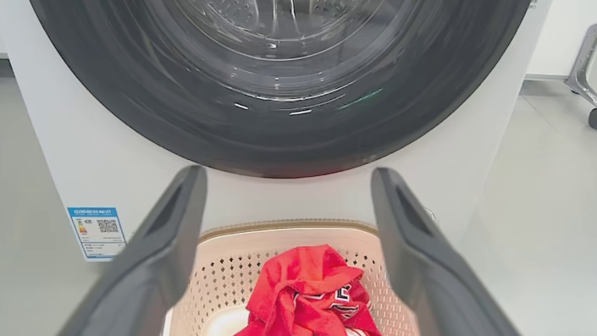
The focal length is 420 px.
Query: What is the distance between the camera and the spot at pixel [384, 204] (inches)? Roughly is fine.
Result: 4 inches.
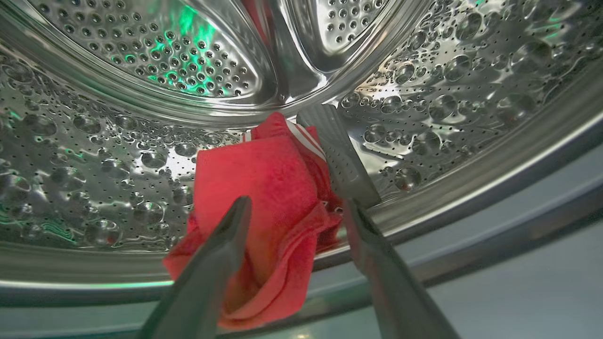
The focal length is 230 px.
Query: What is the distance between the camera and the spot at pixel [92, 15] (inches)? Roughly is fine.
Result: 9 inches.
